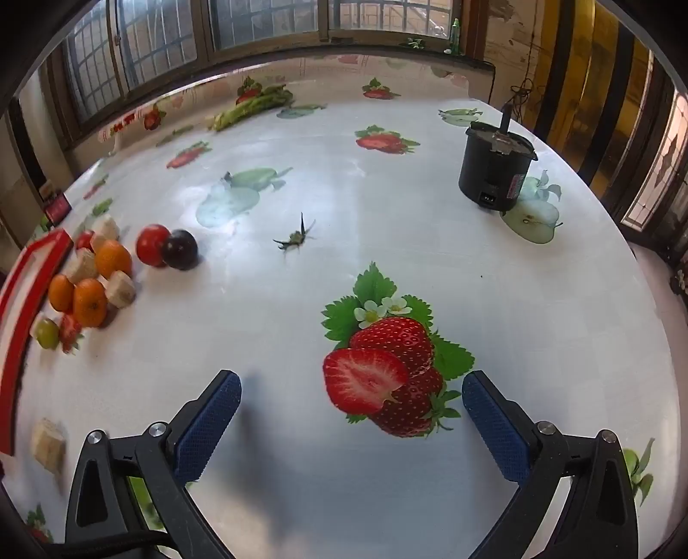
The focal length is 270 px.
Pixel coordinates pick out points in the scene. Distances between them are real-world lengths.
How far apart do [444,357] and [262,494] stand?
11.5 centimetres

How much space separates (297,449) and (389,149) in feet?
0.942

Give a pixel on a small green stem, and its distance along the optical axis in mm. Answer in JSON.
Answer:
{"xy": [297, 237], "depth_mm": 179}

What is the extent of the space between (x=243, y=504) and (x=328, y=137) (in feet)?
1.135

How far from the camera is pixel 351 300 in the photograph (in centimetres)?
15.0

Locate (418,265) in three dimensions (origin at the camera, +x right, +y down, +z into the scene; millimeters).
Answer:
(44, -19, 166)

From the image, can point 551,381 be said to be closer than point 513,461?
No

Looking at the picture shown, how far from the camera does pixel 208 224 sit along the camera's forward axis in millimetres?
190

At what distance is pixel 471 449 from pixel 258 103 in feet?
1.727

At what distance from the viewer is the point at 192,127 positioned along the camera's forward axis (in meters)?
0.354

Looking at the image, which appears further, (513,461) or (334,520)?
(334,520)

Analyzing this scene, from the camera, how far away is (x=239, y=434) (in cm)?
10.8

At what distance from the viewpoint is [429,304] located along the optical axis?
150 mm

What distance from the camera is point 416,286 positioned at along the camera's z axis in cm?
15.7

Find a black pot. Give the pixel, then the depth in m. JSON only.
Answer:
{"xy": [497, 170], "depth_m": 0.168}

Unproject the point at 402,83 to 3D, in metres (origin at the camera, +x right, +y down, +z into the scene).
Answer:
(0.108, -0.445, 0.414)

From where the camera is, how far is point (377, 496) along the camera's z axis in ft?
0.309

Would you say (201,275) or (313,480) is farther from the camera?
(201,275)

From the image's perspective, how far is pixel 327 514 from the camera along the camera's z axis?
0.292 ft
